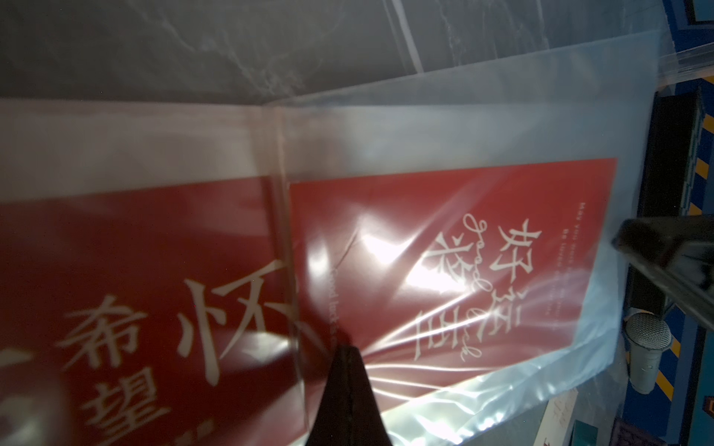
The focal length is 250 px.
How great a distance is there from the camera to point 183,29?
0.216ft

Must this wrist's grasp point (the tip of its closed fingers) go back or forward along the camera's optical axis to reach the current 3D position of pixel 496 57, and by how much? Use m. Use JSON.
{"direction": "forward", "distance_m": 0.044}

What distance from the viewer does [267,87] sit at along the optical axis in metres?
0.078

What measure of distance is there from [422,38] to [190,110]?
9.9 cm

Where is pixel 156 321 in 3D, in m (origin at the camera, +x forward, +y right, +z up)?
(0.067, -0.052, -0.026)

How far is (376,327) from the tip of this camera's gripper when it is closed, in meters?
0.015

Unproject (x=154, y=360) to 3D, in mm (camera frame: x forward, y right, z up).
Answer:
(68, -53, -36)

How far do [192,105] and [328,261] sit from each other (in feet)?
0.195

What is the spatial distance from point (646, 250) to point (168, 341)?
0.561 feet

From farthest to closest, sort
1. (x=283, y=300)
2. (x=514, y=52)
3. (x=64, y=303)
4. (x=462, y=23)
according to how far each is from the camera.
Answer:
(x=514, y=52), (x=462, y=23), (x=283, y=300), (x=64, y=303)

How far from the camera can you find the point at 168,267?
68mm

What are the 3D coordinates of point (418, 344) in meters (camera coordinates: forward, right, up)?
(0.111, 0.031, -0.052)

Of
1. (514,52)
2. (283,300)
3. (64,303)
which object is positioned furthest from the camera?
(514,52)

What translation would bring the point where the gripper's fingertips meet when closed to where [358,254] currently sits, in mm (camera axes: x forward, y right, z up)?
(-2, 3, 38)

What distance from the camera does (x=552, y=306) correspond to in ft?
0.389

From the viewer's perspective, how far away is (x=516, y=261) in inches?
4.21

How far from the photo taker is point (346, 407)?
67 millimetres

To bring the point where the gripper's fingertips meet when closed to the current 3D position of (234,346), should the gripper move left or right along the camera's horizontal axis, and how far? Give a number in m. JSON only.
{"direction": "left", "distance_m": 0.036}

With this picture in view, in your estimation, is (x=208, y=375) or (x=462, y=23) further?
(x=462, y=23)

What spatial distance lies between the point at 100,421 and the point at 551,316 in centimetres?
17.1

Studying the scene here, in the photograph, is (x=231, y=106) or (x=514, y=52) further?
(x=514, y=52)

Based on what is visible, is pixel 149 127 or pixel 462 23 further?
pixel 462 23

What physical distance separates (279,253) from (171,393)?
0.046 metres

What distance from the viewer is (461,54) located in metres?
0.124

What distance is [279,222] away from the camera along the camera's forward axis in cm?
8.2

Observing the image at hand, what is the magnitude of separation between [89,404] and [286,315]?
0.167ft

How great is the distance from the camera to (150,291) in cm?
6.6
